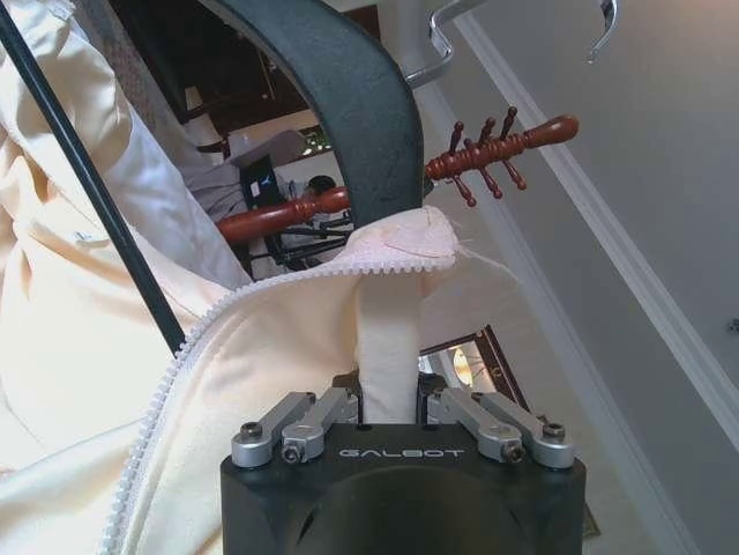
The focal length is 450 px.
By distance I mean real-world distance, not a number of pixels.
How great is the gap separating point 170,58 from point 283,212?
281.8cm

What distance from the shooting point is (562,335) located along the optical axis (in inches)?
141.37

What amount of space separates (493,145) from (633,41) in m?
1.41

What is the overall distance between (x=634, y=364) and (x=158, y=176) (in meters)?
3.08

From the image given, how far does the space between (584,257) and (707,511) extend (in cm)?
165.7

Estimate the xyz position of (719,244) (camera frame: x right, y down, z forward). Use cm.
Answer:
(168.6, -16.8, 212.9)

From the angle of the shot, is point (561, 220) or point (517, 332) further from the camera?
point (517, 332)

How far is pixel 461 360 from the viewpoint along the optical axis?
3.53 meters

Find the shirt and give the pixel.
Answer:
(388,335)

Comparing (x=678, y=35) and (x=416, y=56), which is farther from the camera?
(x=416, y=56)

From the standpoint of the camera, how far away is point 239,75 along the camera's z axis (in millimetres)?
3662

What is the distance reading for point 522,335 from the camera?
11.877 feet

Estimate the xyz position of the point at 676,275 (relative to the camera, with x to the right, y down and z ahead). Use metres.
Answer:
(1.708, -0.023, 2.461)

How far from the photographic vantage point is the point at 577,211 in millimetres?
2973

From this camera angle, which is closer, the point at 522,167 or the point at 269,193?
the point at 269,193

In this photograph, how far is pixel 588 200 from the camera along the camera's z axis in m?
2.96

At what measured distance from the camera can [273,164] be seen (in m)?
3.07

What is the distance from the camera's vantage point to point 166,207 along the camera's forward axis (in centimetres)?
75.1
